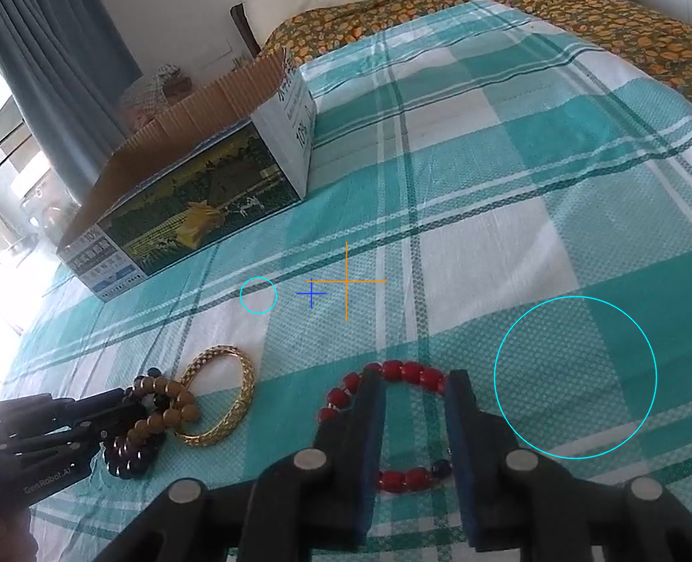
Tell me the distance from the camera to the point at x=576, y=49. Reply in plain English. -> The z-distance from the camera to the point at x=576, y=49 is 30.4 centimeters.
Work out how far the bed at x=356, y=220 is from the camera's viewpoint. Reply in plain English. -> The distance from the camera to the bed at x=356, y=220 is 28.0 centimeters.
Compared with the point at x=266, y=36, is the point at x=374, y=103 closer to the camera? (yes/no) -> yes
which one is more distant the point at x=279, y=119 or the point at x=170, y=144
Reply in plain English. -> Ranking the point at x=279, y=119 and the point at x=170, y=144 by depth, the farther comes out as the point at x=170, y=144.
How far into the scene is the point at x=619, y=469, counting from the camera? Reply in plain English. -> From where the picture was taken, the point at x=619, y=469 is about 11.1 centimeters away.
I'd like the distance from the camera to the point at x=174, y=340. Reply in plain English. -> The depth of the point at x=174, y=340 is 28.9 centimeters.
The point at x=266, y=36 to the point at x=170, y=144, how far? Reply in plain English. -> The direct distance between the point at x=266, y=36 and the point at x=170, y=144 works out to 202.4 centimeters.
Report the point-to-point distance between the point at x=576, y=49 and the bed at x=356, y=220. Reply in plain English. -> The real-world distance between the point at x=576, y=49 and the bed at x=356, y=220 is approximately 27.7 centimeters.
